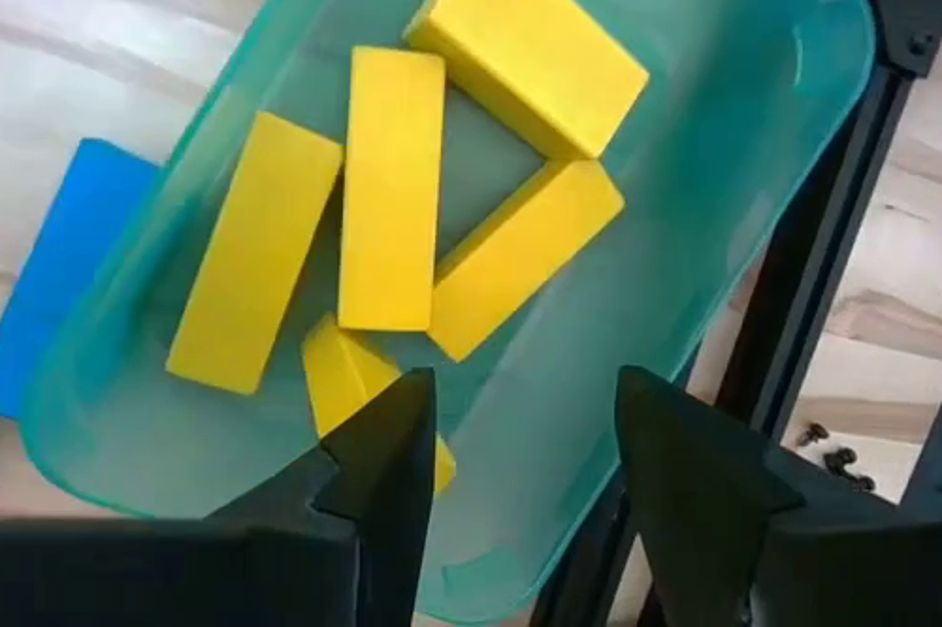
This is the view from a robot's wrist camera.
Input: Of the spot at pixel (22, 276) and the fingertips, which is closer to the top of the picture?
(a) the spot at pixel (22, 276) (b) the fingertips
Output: (a)
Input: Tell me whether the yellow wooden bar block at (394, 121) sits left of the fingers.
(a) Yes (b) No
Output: (a)
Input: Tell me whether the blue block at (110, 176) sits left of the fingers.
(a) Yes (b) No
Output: (a)
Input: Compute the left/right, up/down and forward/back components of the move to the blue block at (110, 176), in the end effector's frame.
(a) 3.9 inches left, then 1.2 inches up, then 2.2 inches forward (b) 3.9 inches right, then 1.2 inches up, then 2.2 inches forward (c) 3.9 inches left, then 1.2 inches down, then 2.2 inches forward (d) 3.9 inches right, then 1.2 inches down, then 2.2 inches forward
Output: (a)
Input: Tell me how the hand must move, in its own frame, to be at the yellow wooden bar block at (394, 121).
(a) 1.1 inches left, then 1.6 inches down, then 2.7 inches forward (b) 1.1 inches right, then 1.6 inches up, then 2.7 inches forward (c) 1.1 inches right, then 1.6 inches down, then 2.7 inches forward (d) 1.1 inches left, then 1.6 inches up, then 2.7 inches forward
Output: (d)
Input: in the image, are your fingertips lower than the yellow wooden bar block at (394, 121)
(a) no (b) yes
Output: (b)
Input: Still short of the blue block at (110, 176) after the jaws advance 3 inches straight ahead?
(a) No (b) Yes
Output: (a)
